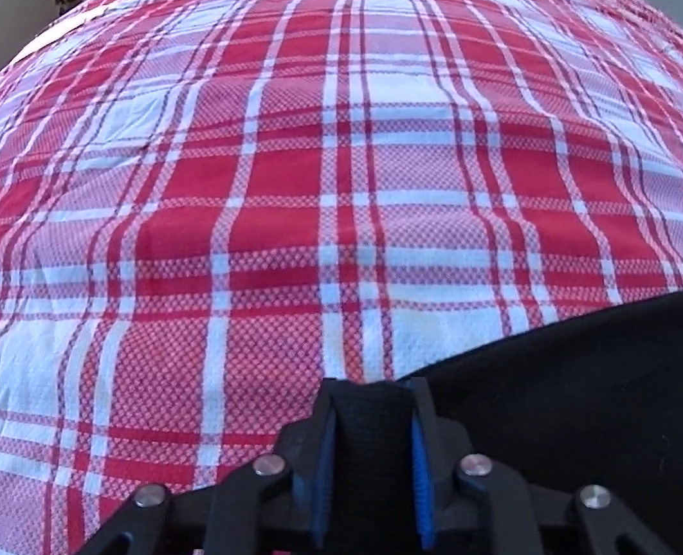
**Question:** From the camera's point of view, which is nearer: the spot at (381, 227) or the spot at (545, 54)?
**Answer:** the spot at (381, 227)

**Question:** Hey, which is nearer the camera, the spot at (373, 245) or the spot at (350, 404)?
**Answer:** the spot at (350, 404)

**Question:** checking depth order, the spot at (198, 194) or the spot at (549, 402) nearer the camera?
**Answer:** the spot at (549, 402)

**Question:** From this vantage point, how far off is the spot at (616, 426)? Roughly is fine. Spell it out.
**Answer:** ten centimetres

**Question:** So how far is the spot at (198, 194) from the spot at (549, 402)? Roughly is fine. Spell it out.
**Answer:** sixteen centimetres

